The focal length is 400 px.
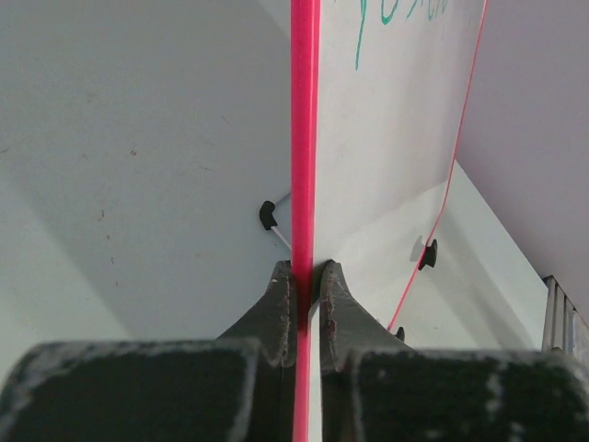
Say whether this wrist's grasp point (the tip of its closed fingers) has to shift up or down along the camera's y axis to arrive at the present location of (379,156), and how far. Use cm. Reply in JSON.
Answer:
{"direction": "up", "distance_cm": 4.7}

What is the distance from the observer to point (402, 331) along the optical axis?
0.38 meters

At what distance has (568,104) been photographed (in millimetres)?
635

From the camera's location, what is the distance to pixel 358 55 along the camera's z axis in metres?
0.12

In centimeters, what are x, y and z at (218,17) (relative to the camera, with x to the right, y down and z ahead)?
(-8.5, -22.9, 45.1)

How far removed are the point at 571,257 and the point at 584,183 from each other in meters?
0.14

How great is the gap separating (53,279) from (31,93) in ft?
0.42

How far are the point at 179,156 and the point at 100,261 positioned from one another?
0.358ft

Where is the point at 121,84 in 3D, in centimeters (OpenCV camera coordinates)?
(-13.4, -10.6, 31.3)

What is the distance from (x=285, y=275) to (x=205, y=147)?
9.37 inches

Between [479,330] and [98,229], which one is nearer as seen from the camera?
[98,229]

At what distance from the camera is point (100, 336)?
8.62 inches

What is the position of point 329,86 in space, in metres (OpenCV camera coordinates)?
(0.010, -0.038, 0.110)

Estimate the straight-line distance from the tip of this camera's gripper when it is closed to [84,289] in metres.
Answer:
0.15

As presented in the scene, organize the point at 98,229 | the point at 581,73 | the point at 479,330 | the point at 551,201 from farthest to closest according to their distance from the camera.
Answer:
the point at 551,201 > the point at 581,73 > the point at 479,330 > the point at 98,229

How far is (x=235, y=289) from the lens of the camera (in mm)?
286

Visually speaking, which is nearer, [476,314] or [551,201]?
[476,314]

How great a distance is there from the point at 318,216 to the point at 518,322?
21.68 inches

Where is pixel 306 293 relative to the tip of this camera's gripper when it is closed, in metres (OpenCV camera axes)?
(-0.004, 0.001, -0.040)

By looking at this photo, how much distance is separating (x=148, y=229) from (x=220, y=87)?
0.605 feet

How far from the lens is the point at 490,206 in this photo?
763 mm

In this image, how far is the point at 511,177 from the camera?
2.368ft

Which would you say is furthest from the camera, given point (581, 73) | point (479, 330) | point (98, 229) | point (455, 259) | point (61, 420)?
point (581, 73)

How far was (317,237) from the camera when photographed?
0.13 meters

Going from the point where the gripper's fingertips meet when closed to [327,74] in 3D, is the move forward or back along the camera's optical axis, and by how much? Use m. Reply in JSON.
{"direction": "back", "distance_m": 0.042}

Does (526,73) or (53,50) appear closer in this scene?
(53,50)

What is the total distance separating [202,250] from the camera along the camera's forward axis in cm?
28.6
